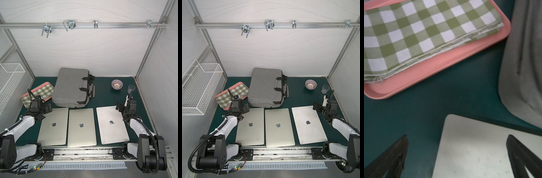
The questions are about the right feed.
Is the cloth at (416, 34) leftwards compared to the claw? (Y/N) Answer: Y
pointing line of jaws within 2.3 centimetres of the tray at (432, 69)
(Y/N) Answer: N
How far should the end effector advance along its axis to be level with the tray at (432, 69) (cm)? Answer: About 11.8 centimetres
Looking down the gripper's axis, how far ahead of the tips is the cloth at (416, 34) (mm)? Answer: About 165 millimetres
